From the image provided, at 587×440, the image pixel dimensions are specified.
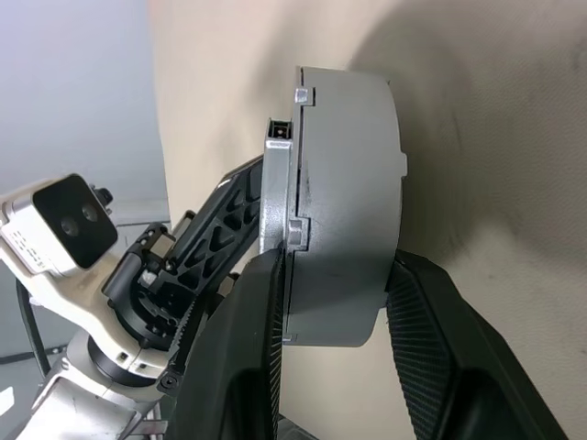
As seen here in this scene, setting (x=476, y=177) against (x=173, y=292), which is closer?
(x=476, y=177)

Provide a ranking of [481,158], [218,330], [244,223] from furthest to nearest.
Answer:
[244,223], [481,158], [218,330]

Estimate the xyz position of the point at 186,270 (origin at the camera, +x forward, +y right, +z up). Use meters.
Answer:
(0.153, -0.043, -0.021)

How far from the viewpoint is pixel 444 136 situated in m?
0.109

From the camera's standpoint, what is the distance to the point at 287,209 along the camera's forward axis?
86mm

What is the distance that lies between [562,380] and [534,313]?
0.017 meters

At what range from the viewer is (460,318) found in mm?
66

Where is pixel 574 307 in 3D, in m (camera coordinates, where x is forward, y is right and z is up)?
(0.085, 0.068, -0.021)

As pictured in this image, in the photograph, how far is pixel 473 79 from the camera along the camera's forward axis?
3.88 inches

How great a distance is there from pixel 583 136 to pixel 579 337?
0.155 feet

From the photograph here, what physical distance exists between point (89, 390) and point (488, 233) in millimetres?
188

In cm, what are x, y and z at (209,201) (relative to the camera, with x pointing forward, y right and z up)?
(15.1, -3.3, 0.8)

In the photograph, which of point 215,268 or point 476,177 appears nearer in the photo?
point 476,177

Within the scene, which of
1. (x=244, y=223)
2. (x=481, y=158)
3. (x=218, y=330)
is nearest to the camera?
(x=218, y=330)

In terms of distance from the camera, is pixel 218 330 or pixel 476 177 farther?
pixel 476 177

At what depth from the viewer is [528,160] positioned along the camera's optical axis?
9.0 centimetres

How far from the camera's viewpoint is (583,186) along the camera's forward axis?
0.265 feet

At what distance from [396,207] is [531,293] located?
4.5cm

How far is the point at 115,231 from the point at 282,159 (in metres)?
0.116

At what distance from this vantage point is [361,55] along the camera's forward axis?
5.59 inches

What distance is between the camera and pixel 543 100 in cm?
8.5

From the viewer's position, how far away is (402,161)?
8.5cm
